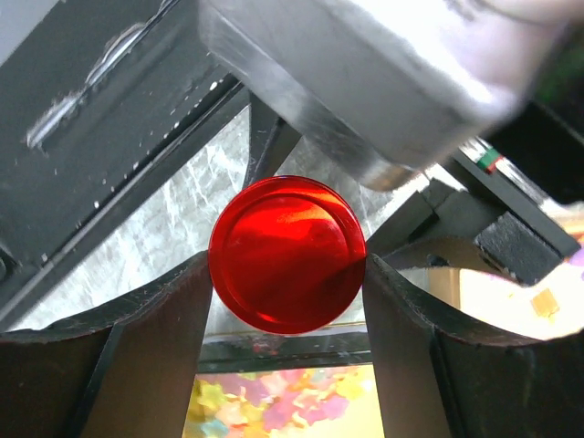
Operator: Which one is more in the foreground, the surface at (x=365, y=418) or the surface at (x=387, y=182)?
Robot: the surface at (x=387, y=182)
Operator: Which is at a greater distance from the camera, the surface at (x=70, y=378) or the surface at (x=20, y=242)?
Robot: the surface at (x=20, y=242)
Operator: What's the z-distance of the surface at (x=194, y=204) from the camera (centimeters)?
Robot: 26cm
Operator: How far apart are the surface at (x=70, y=378) and the surface at (x=61, y=224) in real space, point to point (centimeters)?
Robot: 24cm
Operator: Looking at this photo, what's the depth of the surface at (x=61, y=224) (centimeters)?
Robot: 26cm
Operator: Any idea how far the surface at (x=194, y=204) is from the surface at (x=365, y=418) (centimeters)?
Robot: 20cm
